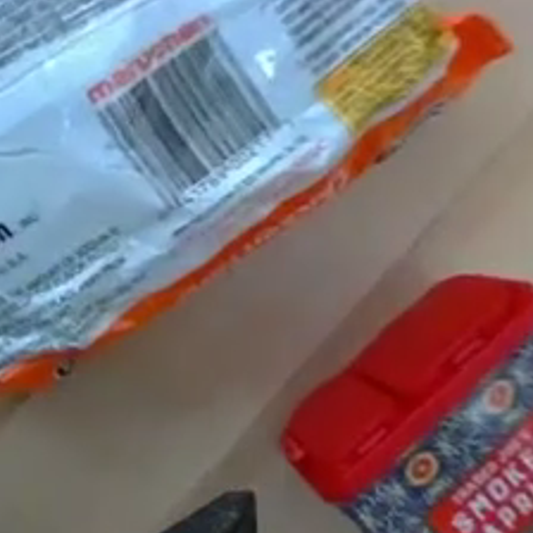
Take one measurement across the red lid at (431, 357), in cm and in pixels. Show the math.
Real span ≈ 6.2 cm
Opposite edges: (302, 474), (516, 282)
Apparent span = √((516 - 302)² + (474 - 282)²) = 288 px
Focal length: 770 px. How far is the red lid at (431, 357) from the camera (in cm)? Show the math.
Distance = focal length × real span / apparent span = 770 × 6.2 / 288 = 16.6 cm
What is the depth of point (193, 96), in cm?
14.4
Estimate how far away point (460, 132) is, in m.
0.201
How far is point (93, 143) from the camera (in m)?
0.135
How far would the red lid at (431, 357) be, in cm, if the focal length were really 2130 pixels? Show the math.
Distance = focal length × real span / apparent span = 2130 × 6.2 / 288 = 45.9 cm
